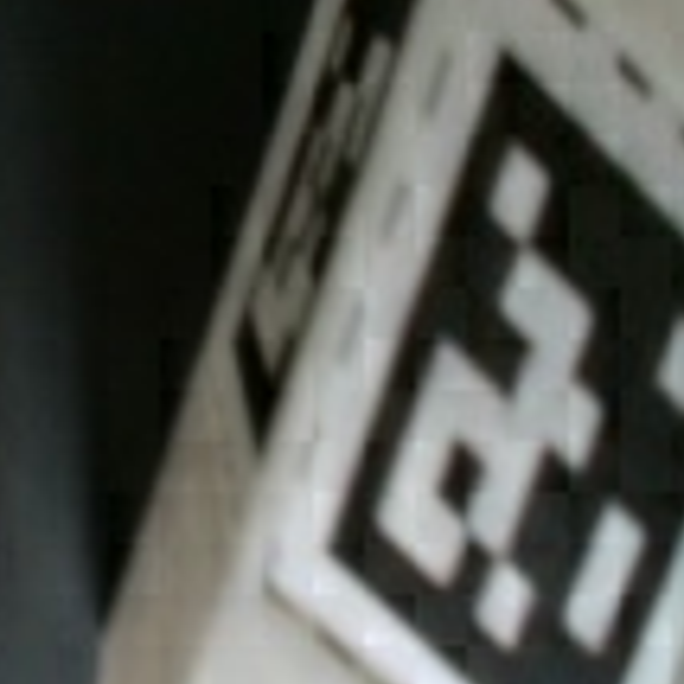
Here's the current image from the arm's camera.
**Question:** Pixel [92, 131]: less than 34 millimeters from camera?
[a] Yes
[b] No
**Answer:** [b]

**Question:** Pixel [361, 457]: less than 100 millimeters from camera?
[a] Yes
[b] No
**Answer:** [a]

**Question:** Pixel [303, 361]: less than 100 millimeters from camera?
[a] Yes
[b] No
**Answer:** [a]

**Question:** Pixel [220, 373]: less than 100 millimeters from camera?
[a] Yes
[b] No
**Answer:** [a]

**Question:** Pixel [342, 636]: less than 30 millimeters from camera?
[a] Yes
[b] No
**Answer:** [b]

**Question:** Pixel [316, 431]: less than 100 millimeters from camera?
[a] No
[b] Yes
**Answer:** [b]

